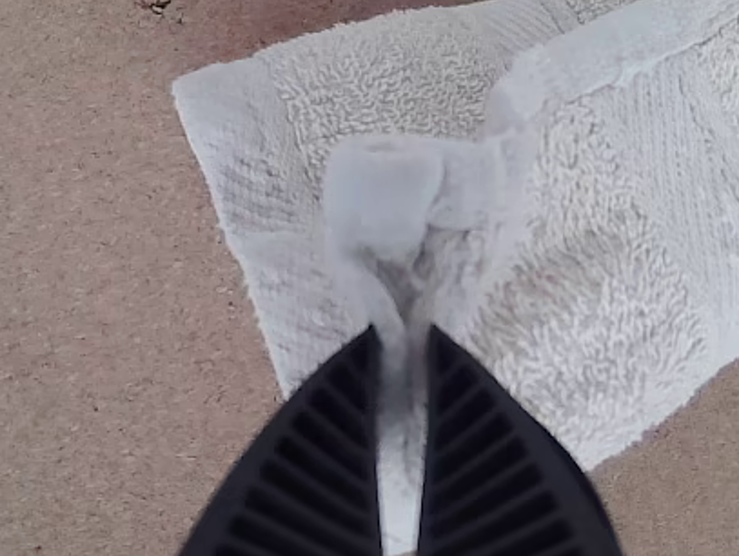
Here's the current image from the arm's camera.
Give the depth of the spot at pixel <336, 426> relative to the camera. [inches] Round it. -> 4
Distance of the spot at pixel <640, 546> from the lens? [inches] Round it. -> 10
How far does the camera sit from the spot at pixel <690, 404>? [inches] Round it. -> 10
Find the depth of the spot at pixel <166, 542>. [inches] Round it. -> 9
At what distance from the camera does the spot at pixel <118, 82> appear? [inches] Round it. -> 9
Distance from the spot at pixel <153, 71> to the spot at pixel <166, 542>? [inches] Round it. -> 4
